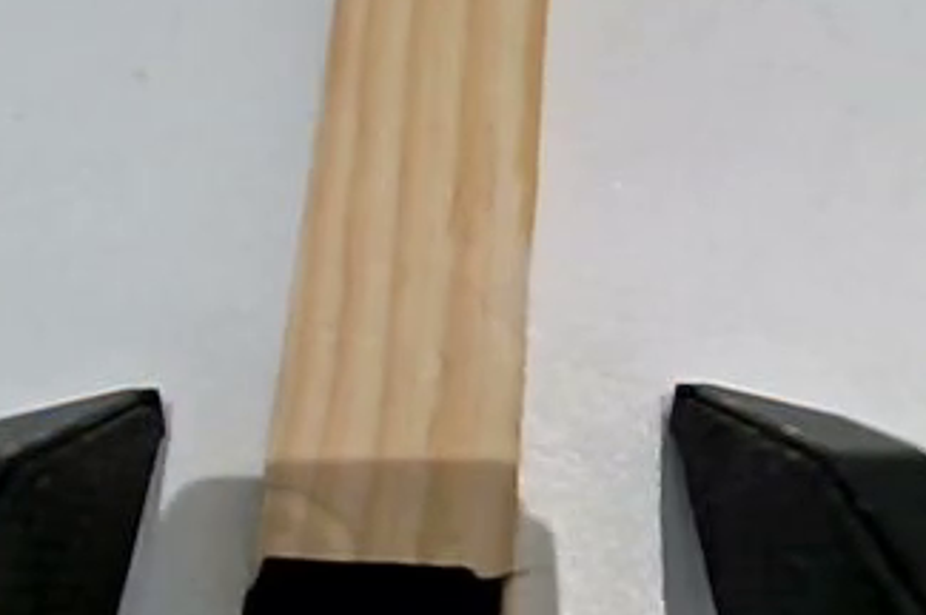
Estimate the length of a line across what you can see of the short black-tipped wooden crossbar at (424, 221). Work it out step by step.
Physical span: about 2.5 cm
Edges: (307, 208), (530, 233)
Apparent span = sqrt((530 - 307)^2 + (233 - 208)^2) = 224 px
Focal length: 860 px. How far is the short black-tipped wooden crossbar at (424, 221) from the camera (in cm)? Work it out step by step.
Distance from the camera = focal length * physical span / apparent span = 860 * 2.5 / 224 = 9.6 cm
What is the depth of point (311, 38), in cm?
12.0
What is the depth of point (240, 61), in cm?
11.9
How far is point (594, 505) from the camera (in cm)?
10.0
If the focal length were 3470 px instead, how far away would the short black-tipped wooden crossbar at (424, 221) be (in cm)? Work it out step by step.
Distance from the camera = focal length * physical span / apparent span = 3470 * 2.5 / 224 = 38.7 cm
